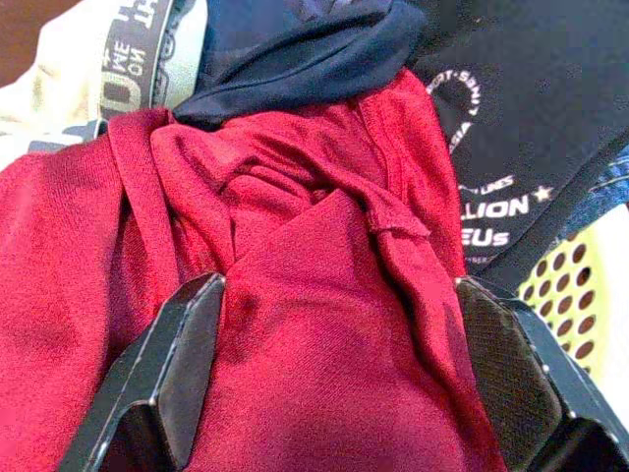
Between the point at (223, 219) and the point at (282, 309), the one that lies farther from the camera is the point at (223, 219).
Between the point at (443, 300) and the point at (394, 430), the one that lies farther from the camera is the point at (443, 300).
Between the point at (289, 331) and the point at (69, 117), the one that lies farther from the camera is the point at (69, 117).
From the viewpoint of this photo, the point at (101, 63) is 18.2 cm away.
